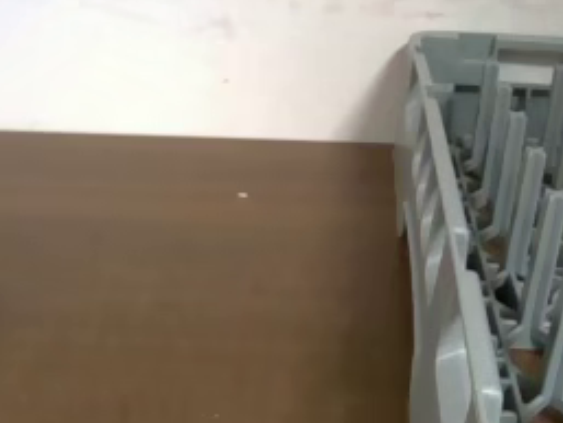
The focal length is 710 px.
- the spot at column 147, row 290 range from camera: 43.0 cm
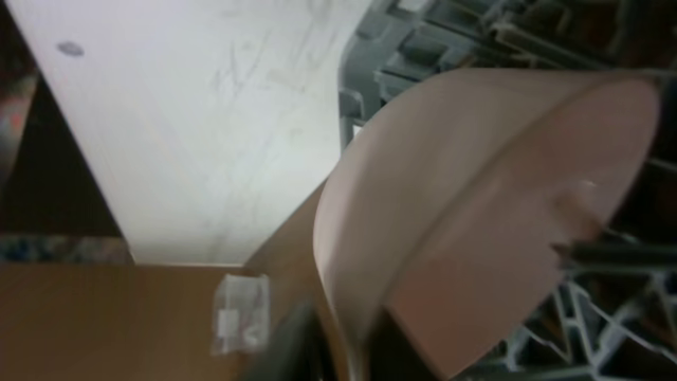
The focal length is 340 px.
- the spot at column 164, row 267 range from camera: 119.8 cm
